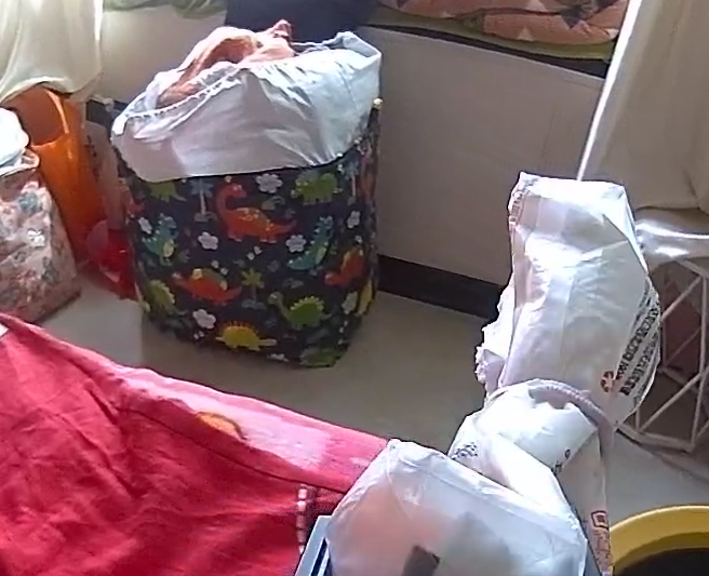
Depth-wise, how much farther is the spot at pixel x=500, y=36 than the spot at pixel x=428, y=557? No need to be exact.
approximately 1.26 m
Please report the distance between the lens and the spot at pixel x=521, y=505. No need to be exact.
approximately 0.10 m
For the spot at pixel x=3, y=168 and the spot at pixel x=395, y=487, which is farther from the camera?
the spot at pixel x=3, y=168
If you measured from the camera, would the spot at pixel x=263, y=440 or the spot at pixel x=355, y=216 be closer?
the spot at pixel x=263, y=440
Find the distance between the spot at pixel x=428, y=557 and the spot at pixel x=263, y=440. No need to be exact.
approximately 0.33 m
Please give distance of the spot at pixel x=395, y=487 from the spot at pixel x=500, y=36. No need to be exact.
approximately 1.42 m
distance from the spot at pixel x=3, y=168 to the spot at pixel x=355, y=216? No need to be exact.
approximately 0.77 m
